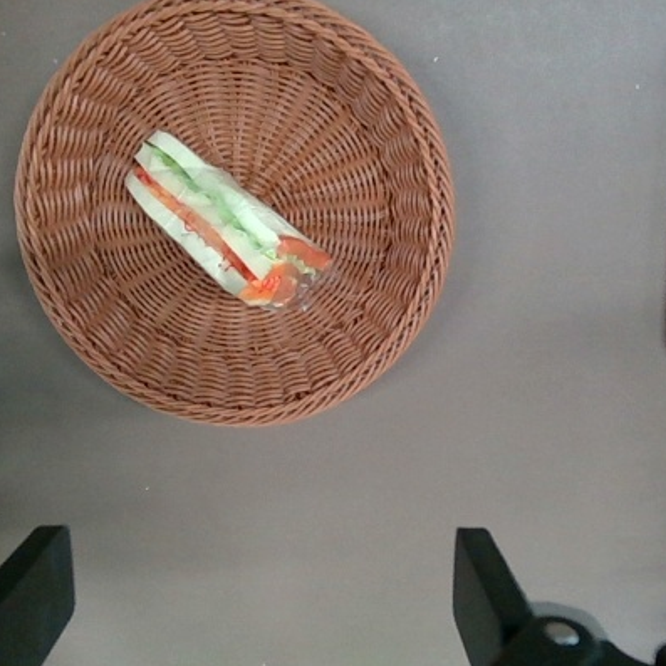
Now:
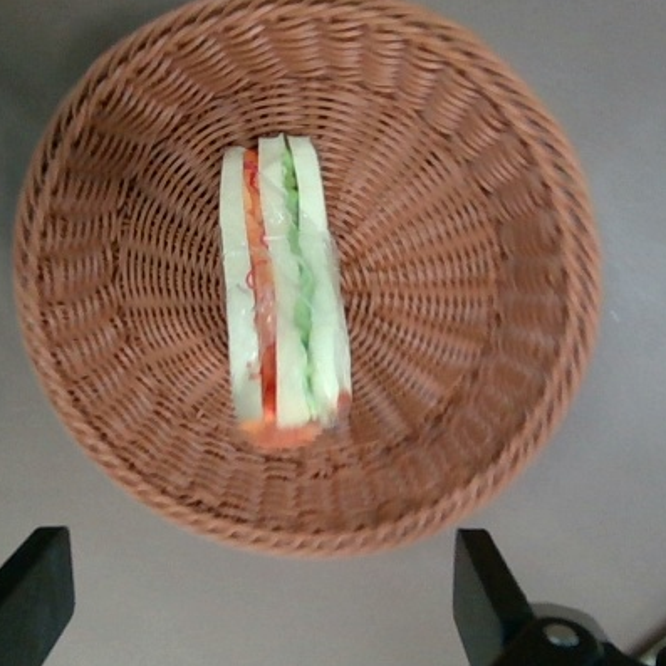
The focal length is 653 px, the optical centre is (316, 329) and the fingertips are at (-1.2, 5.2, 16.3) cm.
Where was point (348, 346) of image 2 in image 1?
[272, 212]
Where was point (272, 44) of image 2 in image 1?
[92, 98]
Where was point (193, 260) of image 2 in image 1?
[168, 261]
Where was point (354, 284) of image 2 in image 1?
[263, 186]
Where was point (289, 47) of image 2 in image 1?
[102, 91]
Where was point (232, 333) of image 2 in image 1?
[200, 260]
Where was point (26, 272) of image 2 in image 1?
[82, 347]
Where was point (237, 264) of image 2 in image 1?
[175, 226]
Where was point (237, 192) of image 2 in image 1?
[145, 193]
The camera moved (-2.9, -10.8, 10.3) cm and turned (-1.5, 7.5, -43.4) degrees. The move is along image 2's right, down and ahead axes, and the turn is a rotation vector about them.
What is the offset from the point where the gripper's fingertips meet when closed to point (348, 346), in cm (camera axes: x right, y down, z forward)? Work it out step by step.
Match in image 1: (272, 212)
Lens distortion: small
Corrected for the turn = (272, 212) rotated by (1.5, -7.5, 43.4) degrees = (293, 166)
Disparity in y = 166 - 346 = -180 px
Pixels from centre = 166 - 329 = -163 px
Depth = (focal length * move down - pixels from centre * move ahead) / disparity = (653 * (-10.8) - (-163) * 10.3) / (-180) = (-7052.4 - (-1678.9)) / (-180) = -5373.5 / (-180) = 29.9 cm
Right of the camera = (x - centre x) * depth / focal length = (348 - 316) * 29.9 / 653 = 1.5 cm
Down from the camera = (y - centre y) * depth / focal length = (346 - 329) * 29.9 / 653 = 0.8 cm
Offset = (right, down, depth) - fingertips = (1.5, 0.8, 29.9) - (-1.2, 5.2, 16.3) = (2.7, -4.4, 13.6) cm
Would closing now pinch that exact spot? no
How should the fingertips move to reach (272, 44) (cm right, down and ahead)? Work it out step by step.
Match in image 1: (92, 98)
Lens distortion: small
Corrected for the turn = (92, 98) rotated by (1.5, -7.5, 43.4) degrees = (239, -55)
Disparity in y = -55 - 44 = -99 px
Pixels from centre = -55 - 329 = -384 px
Depth = (focal length * move down - pixels from centre * move ahead) / disparity = (653 * (-10.8) - (-384) * 10.3) / (-99) = (-7052.4 - (-3955.2)) / (-99) = -3097.2 / (-99) = 31.3 cm
Right of the camera = (x - centre x) * depth / focal length = (272 - 316) * 31.3 / 653 = -2.1 cm
Down from the camera = (y - centre y) * depth / focal length = (44 - 329) * 31.3 / 653 = -13.7 cm
Offset = (right, down, depth) - fingertips = (-2.1, -13.7, 31.3) - (-1.2, 5.2, 16.3) = (-0.9, -18.9, 15.0) cm
Would closing now pinch that exact spot? no
